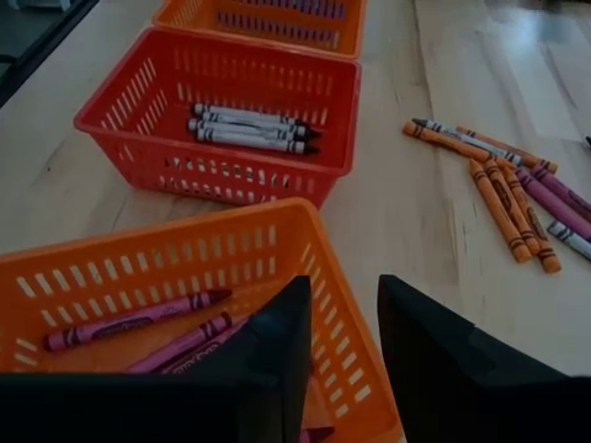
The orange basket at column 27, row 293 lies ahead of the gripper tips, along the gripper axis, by 5.8 cm.
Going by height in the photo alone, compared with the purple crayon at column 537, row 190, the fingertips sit lower.
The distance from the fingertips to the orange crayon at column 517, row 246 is 19.9 cm.
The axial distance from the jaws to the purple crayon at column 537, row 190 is 19.1 cm.
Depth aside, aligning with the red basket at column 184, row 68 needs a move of 10.0 cm left and 5.9 cm up.
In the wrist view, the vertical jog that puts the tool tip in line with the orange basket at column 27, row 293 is 3.5 cm down.
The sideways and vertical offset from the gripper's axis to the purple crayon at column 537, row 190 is 16.3 cm right and 2.5 cm down.
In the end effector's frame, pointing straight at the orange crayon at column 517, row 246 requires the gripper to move down.
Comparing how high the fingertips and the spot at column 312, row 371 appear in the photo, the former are higher.
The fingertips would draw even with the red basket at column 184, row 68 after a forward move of 22.2 cm.
